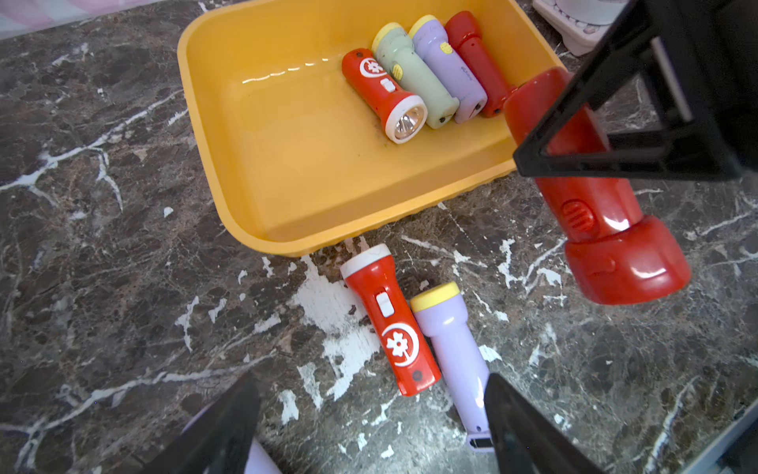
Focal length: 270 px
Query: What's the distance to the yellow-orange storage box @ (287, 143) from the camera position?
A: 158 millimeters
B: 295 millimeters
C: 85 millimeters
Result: B
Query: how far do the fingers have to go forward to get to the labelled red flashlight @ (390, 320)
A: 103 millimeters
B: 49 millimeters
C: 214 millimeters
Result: A
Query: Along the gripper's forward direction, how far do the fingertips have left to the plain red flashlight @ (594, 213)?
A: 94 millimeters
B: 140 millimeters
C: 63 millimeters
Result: C
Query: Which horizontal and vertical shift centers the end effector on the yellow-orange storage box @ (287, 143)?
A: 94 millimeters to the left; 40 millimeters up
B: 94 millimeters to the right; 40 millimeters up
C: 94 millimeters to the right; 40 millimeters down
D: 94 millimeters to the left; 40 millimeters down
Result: A
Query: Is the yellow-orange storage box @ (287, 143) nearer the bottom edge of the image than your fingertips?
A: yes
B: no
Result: B
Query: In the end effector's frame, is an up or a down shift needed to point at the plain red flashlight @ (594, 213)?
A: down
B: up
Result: B
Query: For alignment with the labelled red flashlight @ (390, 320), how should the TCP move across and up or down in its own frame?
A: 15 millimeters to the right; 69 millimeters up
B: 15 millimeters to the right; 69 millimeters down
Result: B
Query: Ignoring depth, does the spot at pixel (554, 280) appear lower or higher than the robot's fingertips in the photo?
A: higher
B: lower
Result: A
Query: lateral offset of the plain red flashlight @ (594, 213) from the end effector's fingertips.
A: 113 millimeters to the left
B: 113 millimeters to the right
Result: B
